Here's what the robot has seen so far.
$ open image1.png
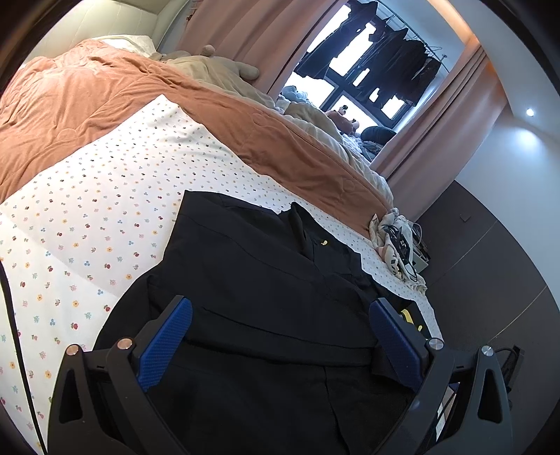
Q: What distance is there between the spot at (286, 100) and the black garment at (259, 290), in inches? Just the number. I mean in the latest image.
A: 52.9
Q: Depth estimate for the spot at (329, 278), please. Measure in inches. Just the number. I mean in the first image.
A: 15.8
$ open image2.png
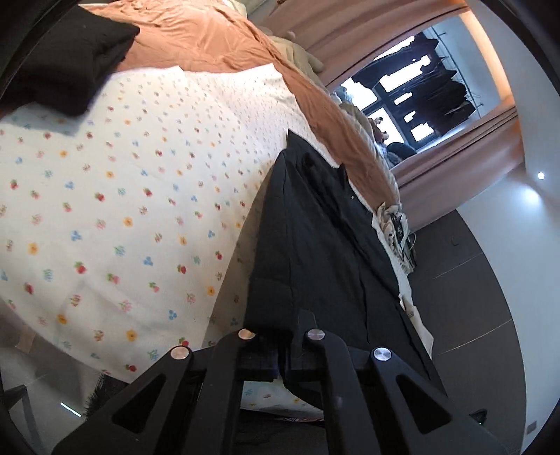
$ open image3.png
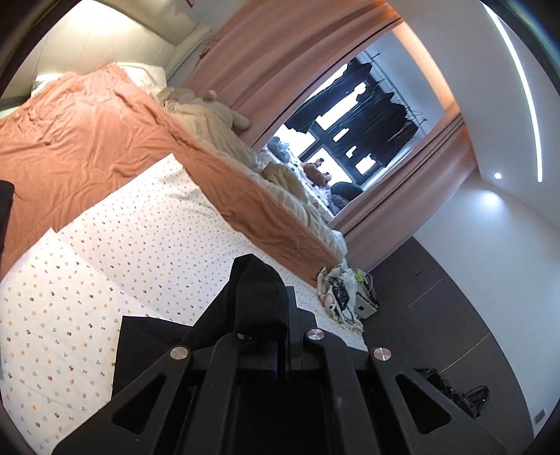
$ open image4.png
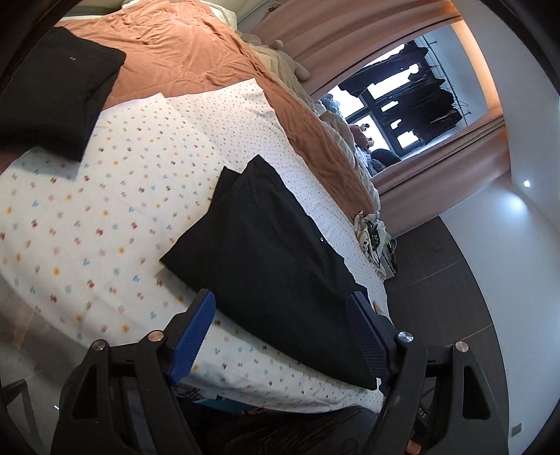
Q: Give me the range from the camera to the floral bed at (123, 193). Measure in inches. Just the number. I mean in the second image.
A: 5.3
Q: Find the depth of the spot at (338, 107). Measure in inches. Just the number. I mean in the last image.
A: 74.0
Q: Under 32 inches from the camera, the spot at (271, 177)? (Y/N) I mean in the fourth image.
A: Y
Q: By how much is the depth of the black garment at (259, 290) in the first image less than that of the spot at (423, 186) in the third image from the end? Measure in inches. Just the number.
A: 51.5
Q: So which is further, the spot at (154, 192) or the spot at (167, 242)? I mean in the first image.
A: spot at (154, 192)
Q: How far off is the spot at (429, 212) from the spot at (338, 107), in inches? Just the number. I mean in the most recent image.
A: 56.9
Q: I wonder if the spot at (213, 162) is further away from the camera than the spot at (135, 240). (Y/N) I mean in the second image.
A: Y
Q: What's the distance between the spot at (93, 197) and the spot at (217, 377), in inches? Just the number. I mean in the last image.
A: 9.8
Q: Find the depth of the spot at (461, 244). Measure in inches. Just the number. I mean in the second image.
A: 59.6
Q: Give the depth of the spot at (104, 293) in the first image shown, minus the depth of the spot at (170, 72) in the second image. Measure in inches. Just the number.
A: -3.5
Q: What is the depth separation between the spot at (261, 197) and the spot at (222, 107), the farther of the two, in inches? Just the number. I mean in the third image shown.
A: 13.1
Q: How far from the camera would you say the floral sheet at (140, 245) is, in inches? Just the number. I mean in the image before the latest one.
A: 17.0
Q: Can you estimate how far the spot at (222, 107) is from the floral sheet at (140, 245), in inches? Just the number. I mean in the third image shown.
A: 47.0
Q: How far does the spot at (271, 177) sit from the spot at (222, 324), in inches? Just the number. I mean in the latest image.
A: 13.5
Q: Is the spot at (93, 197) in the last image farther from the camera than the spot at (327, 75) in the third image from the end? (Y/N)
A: N
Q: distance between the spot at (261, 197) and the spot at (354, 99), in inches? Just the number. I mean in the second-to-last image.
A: 73.1
